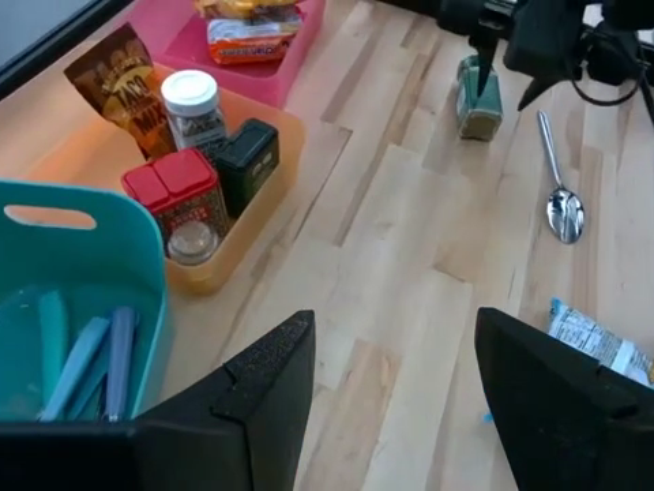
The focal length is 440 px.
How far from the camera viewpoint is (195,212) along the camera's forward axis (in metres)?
0.37

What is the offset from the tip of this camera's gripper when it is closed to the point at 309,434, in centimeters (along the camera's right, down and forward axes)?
(-3.0, 12.5, 22.9)

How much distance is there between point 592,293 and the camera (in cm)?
41.5

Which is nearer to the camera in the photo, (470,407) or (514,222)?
(470,407)

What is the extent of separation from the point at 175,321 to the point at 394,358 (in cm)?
18.8

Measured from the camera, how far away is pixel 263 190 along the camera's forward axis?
1.258ft

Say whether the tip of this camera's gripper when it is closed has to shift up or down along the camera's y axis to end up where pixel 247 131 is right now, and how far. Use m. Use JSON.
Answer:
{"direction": "up", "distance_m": 0.118}

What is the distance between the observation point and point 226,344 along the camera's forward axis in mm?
373

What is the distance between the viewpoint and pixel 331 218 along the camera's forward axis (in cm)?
44.7

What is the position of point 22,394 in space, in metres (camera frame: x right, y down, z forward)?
(-0.227, 0.112, 0.342)

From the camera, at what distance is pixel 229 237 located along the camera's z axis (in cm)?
35.1

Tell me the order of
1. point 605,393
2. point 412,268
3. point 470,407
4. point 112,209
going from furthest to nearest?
point 412,268, point 470,407, point 112,209, point 605,393

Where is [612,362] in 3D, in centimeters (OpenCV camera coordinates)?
(21.6, 8.8, 31.7)

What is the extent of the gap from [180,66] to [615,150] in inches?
20.66

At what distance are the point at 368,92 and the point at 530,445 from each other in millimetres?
530

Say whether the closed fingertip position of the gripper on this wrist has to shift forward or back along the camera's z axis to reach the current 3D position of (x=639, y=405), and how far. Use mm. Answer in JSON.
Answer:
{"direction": "back", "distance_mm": 50}

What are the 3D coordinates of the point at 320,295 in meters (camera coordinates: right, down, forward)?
(-0.005, 0.045, 0.401)

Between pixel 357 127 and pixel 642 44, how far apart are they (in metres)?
0.47

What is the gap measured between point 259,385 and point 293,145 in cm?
37.9

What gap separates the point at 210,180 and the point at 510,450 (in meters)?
0.32

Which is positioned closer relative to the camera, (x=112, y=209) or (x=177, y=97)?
(x=112, y=209)

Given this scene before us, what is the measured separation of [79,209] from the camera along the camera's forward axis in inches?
12.26

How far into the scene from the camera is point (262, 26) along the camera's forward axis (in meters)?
0.54

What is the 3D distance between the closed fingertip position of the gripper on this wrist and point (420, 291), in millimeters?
309

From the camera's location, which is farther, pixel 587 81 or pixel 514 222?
pixel 587 81

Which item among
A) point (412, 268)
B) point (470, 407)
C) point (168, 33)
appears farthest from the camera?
point (168, 33)

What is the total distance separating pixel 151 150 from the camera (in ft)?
1.50
